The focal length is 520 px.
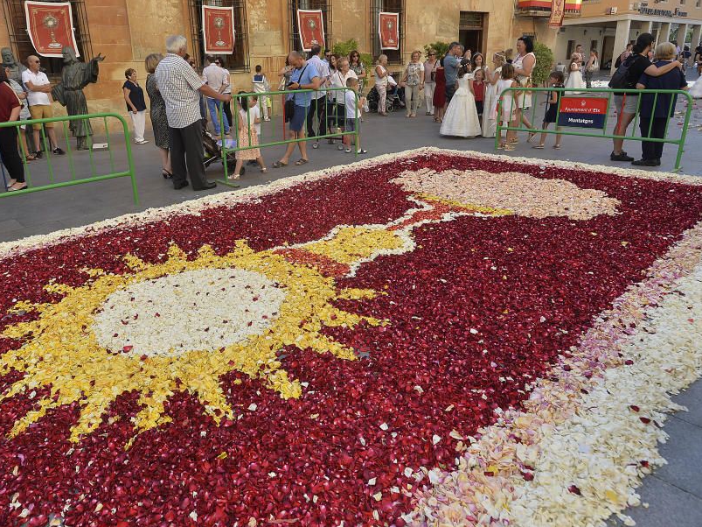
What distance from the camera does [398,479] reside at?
232cm

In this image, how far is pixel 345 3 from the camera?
17.3 m

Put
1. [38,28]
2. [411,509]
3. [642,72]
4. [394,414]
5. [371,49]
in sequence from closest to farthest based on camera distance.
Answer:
[411,509] → [394,414] → [642,72] → [38,28] → [371,49]

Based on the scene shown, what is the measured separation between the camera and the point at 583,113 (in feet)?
28.9

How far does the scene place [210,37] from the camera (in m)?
14.1

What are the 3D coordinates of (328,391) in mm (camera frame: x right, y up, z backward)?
(-128, -707, -2891)

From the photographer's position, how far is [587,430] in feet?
8.70

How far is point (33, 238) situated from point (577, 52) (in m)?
14.6

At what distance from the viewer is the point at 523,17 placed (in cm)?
2430

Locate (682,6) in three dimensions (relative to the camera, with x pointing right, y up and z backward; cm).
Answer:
(2603, 2023, -4295)

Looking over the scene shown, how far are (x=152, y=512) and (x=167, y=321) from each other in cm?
174

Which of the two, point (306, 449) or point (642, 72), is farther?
point (642, 72)

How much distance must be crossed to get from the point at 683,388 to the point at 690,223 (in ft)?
10.7

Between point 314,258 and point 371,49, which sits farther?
point 371,49

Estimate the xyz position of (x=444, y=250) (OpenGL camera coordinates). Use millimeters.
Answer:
(864, 118, -4939)

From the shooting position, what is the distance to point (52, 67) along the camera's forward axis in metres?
12.1

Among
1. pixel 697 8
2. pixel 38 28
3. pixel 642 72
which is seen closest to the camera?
pixel 642 72

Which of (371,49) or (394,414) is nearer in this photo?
(394,414)

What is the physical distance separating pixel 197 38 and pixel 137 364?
1316 centimetres

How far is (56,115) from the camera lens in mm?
11951

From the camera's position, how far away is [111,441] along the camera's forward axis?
98.2 inches

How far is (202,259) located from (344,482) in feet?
10.0

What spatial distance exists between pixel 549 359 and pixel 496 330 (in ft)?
1.30
